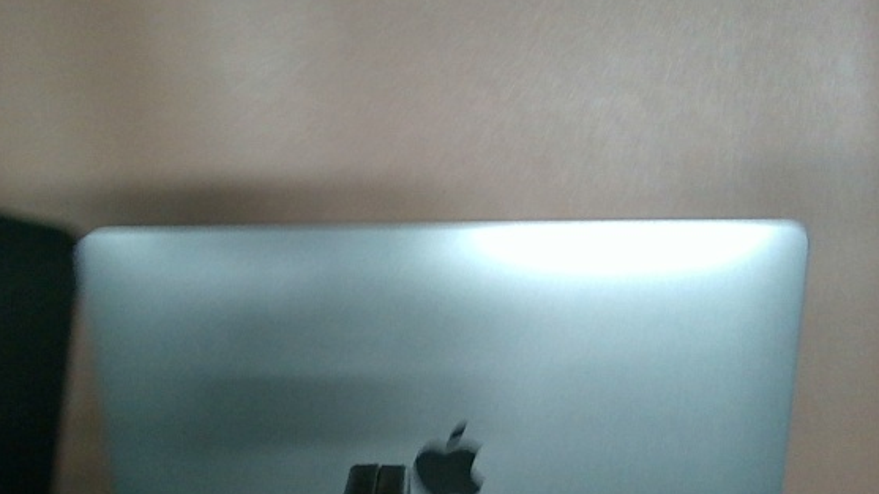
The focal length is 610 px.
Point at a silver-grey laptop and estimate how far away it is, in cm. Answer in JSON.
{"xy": [608, 359], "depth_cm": 26.4}
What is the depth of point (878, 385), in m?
0.27
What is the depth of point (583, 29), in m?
0.24
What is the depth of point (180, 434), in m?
0.27
